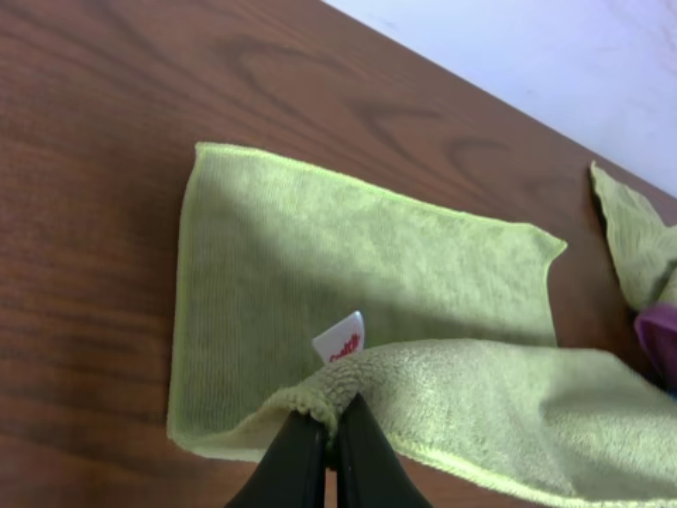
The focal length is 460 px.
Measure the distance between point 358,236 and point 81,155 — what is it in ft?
0.543

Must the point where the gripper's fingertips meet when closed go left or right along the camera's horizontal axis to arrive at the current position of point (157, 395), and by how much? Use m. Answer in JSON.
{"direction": "left", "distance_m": 0.077}

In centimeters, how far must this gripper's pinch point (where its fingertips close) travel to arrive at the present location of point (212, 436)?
12.9

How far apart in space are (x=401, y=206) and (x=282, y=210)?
98 mm

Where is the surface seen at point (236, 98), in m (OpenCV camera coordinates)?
(-0.065, -0.099, 0.288)

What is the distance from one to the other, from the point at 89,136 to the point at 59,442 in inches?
5.62

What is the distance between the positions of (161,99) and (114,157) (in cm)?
4.9

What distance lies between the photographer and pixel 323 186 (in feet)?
0.974

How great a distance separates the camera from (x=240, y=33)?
0.311 m

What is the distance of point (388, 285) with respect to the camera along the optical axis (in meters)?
0.301

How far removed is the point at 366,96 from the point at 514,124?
0.677ft

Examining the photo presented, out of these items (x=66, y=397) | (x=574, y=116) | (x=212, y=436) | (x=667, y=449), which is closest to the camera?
(x=66, y=397)

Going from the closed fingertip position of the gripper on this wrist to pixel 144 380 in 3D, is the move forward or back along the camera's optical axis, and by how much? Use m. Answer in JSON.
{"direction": "forward", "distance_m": 0.104}

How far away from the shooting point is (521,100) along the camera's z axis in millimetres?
517

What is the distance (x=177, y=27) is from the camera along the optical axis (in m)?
0.282

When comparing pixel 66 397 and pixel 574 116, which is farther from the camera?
pixel 574 116

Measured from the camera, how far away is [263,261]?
254 millimetres

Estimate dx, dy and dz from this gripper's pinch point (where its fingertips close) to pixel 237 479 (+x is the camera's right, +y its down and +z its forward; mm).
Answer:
(-43, 68, 110)

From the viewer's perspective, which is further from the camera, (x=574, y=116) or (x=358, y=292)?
(x=574, y=116)

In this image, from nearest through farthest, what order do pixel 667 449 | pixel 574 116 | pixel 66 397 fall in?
pixel 66 397
pixel 667 449
pixel 574 116

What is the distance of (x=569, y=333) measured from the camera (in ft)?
1.312

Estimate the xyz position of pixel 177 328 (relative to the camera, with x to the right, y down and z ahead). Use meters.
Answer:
(-0.077, 0.035, 0.215)

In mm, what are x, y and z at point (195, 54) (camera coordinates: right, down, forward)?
(-89, -124, 282)

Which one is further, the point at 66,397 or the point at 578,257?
the point at 578,257

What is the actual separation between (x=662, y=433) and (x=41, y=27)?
0.380 metres

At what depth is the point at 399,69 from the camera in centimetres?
40.4

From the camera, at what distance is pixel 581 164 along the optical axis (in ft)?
1.793
